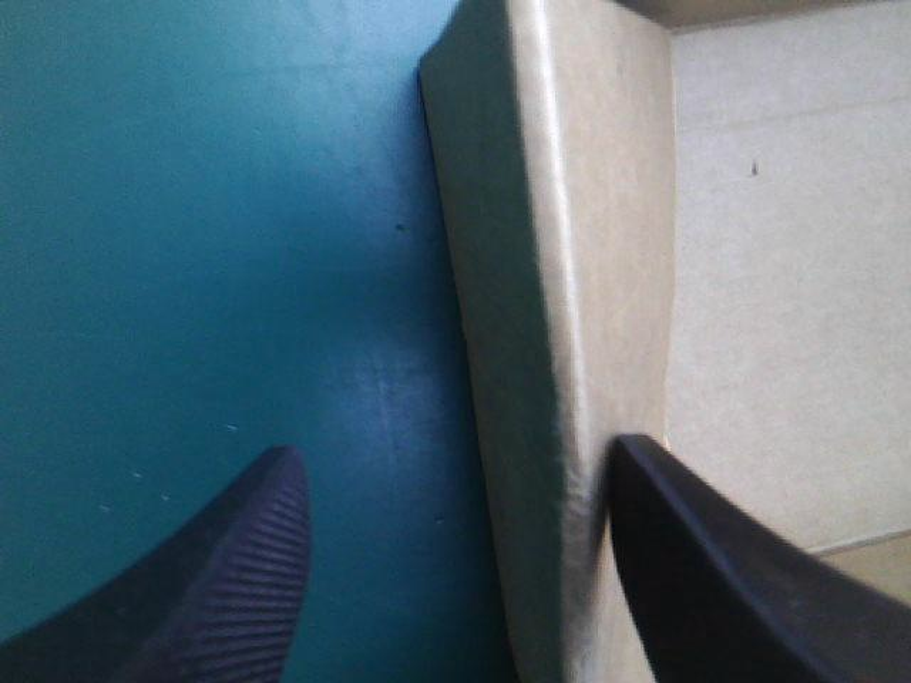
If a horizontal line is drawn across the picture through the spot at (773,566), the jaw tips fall above it.
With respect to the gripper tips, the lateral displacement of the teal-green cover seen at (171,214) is 7.5cm left.
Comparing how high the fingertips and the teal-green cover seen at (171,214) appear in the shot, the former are lower.
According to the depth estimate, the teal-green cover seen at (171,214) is 18.8cm from the camera.
